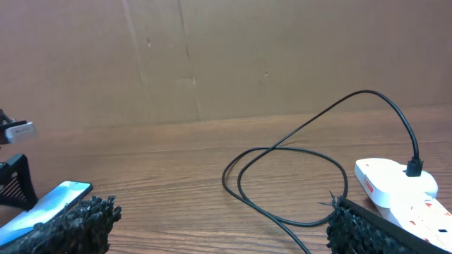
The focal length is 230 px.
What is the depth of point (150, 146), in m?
0.545
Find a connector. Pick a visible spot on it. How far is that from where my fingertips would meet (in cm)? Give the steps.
Where the fingertips would meet: pixel (223, 210), depth ≈ 9.5 cm
Connector: pixel (414, 164), depth ≈ 28.3 cm
Forward = object depth - fingertip depth = 28.3 - 9.5 = 18.8 cm
Right of the fingertips ≈ 23.9 cm
Down from the fingertips ≈ 1.4 cm
Total distance = √(forward² + right² + down²) = √(18.8² + 23.9² + 1.4²) = 30.4 cm
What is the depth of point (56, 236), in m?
0.064
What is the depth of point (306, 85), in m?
0.560
